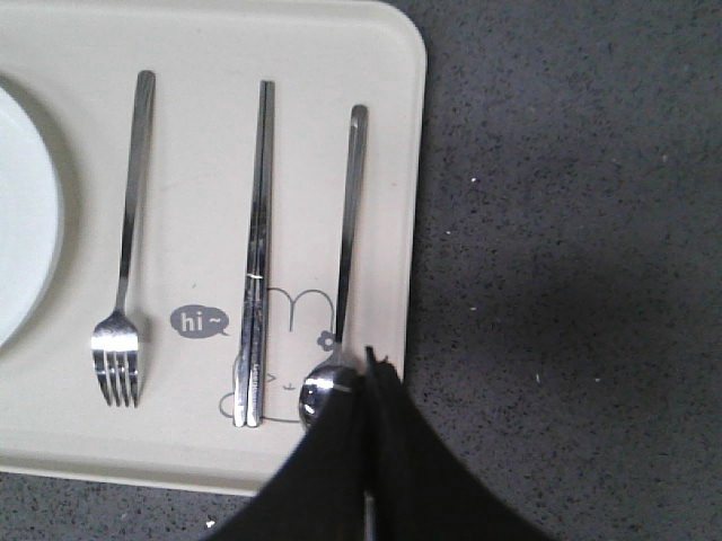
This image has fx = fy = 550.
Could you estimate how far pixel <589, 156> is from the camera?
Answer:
Approx. 30.5 cm
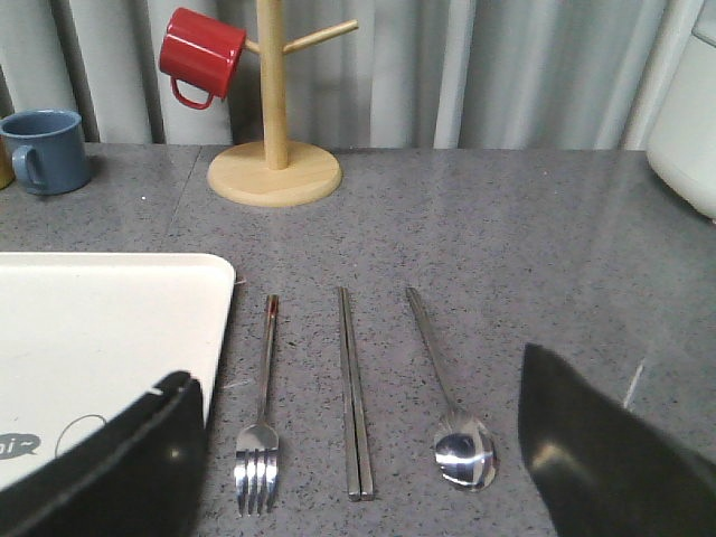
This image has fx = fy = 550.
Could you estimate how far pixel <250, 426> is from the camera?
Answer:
Approx. 33.0 cm
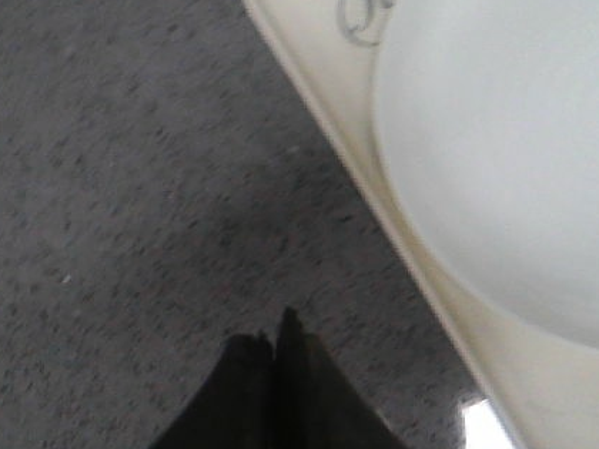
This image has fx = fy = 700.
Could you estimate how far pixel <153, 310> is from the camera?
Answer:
Approx. 28.8 cm
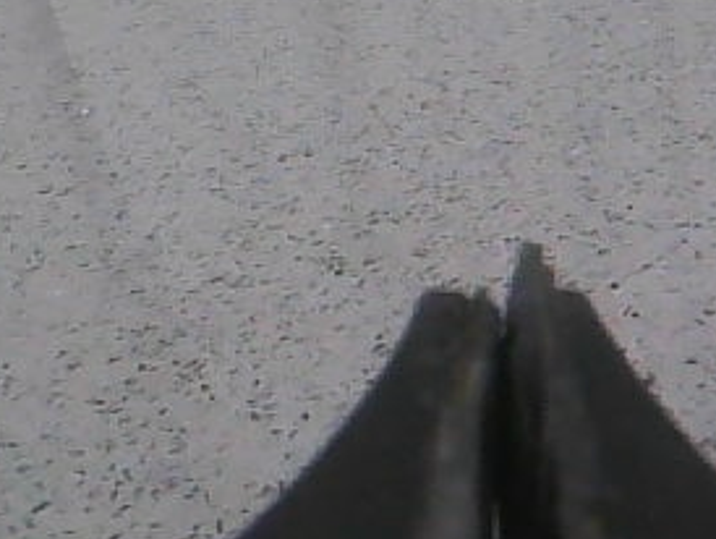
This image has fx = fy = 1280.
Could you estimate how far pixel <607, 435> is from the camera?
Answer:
Approx. 8.7 cm
